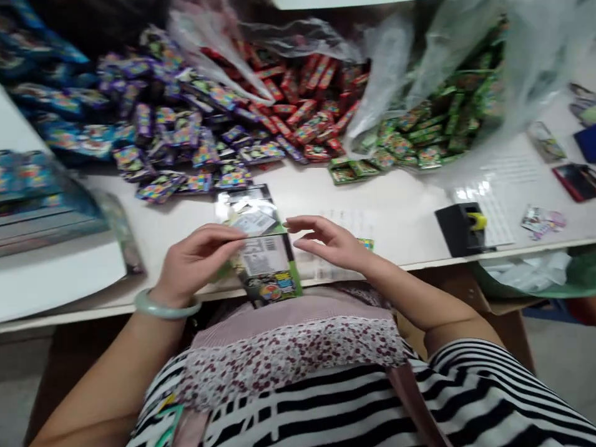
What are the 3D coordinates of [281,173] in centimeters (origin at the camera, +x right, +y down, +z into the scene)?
(-3.3, -14.4, 44.7)

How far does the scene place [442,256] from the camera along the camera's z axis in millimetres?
416

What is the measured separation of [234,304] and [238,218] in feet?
0.781

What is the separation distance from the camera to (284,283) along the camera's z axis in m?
0.323

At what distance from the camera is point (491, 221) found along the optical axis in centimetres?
43.9

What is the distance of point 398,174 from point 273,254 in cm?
39.9

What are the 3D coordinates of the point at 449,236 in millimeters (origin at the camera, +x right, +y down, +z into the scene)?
(346, 39, 415)

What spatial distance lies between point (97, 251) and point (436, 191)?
2.202 ft

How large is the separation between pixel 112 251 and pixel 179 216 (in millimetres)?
116

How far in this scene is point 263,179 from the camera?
442 mm

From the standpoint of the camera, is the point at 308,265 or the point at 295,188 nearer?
the point at 308,265

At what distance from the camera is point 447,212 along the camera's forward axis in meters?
0.423

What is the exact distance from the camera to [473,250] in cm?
37.6

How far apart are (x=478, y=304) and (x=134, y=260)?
0.815 meters

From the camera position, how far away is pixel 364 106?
1.009 ft

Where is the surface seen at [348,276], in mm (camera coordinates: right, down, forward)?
(97, 133, 369)

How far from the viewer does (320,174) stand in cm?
45.2

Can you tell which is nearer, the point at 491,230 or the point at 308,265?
the point at 308,265

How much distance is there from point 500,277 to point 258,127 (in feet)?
2.662

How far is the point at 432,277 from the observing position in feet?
2.200
